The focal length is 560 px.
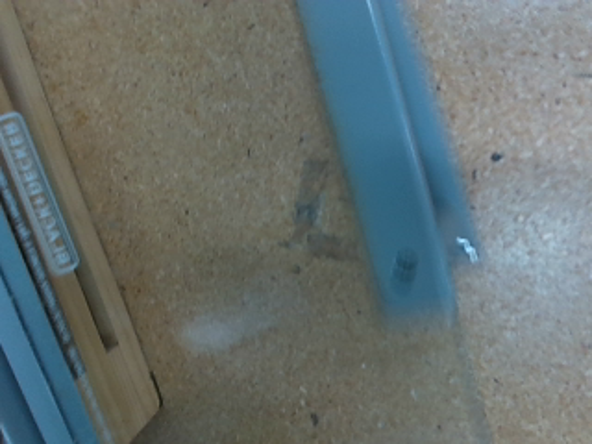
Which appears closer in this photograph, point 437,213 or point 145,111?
point 437,213

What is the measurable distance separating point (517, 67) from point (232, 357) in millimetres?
183

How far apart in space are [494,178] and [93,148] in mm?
182

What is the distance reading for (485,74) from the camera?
21.5 cm

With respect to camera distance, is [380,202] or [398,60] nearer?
[380,202]

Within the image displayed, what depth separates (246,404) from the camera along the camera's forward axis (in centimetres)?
28.6

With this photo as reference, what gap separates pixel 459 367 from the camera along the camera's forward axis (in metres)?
0.250

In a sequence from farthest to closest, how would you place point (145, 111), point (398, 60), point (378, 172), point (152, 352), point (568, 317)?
point (152, 352)
point (145, 111)
point (568, 317)
point (398, 60)
point (378, 172)

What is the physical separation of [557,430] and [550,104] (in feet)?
0.455

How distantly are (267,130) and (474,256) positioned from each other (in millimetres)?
102

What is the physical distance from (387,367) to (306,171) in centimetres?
9.7

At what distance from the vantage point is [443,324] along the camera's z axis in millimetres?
247

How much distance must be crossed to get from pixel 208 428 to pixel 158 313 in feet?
0.219

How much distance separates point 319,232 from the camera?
250mm

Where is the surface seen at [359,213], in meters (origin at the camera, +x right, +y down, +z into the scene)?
(0.018, -0.002, 0.183)

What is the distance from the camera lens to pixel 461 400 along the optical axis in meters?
0.254

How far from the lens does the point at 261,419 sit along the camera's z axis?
28.6 centimetres

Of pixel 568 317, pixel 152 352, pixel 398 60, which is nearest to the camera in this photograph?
pixel 398 60

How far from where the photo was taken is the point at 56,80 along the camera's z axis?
0.872 feet

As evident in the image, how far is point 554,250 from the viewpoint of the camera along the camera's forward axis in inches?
8.88

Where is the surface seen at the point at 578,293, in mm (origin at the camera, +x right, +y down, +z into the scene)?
(109, 29, 227)

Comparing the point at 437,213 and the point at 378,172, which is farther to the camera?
the point at 437,213

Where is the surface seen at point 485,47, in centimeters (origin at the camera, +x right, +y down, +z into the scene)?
(6.7, -6.5, 21.3)
